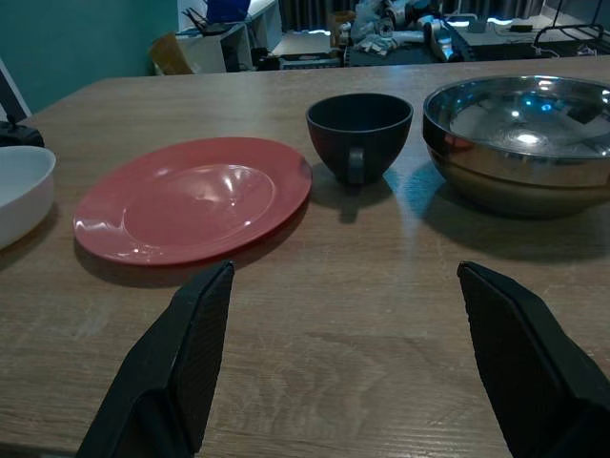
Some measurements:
> distance camera point column 266, row 177
Round it. Don't use digits.
thirty-seven centimetres
> Range to point column 179, row 153? Round it. Don't use digits.
forty-one centimetres
> What's the camera depth reading for point column 358, row 383? Round it. Don't use digits.
twenty centimetres
> From this vantage point, how far off is point column 287, row 442? Round it. Don't use digits.
eighteen centimetres
> Is point column 139, row 290 nearer the camera than point column 579, row 305 is? Yes or no?
no
> Give me the depth of point column 481, row 312. Round it. Don't use digits.
nine centimetres
